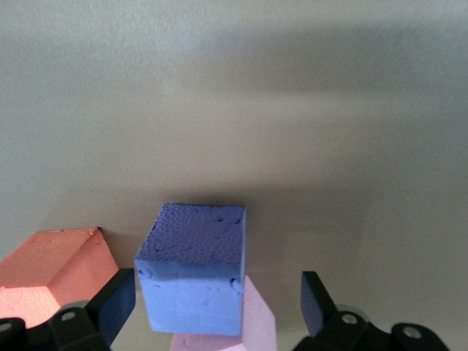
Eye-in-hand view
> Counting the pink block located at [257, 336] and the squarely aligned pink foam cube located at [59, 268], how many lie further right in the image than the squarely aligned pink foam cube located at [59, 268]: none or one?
One
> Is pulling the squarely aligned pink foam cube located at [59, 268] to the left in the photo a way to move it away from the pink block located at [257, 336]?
Yes
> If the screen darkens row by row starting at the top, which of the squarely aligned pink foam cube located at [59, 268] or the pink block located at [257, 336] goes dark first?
The squarely aligned pink foam cube
